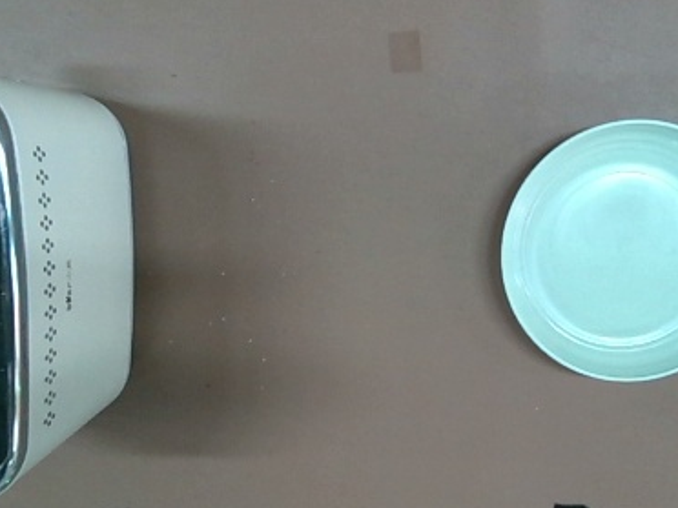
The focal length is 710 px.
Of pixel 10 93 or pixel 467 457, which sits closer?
pixel 10 93

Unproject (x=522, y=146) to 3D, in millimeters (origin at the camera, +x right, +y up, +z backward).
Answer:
(141, 82, -533)

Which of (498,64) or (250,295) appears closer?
(498,64)

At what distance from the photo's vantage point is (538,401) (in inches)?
21.93

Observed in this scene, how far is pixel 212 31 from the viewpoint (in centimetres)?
54.3

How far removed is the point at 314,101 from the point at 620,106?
233mm

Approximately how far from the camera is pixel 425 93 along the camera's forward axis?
1.754 feet

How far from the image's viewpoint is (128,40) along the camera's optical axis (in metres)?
0.55

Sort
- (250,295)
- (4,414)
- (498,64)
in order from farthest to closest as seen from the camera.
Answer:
1. (250,295)
2. (498,64)
3. (4,414)

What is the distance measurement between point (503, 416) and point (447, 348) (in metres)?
0.07

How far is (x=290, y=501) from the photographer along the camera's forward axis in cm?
58.6

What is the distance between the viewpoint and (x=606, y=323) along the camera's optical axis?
535mm

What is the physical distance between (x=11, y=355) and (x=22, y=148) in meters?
0.11

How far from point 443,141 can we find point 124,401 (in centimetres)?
33.1

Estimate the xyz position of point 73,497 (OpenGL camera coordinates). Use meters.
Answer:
(-0.220, -0.204, -0.603)

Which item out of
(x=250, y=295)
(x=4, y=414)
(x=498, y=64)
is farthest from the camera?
(x=250, y=295)

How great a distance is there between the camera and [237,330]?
0.57 m

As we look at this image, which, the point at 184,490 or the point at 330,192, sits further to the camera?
the point at 184,490

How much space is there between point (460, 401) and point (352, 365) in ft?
0.30

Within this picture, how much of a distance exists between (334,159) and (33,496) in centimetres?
37.7

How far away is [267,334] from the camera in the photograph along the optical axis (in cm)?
57.0

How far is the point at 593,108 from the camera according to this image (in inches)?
20.66

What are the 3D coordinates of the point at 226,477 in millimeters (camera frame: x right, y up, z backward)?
(-92, -185, -589)
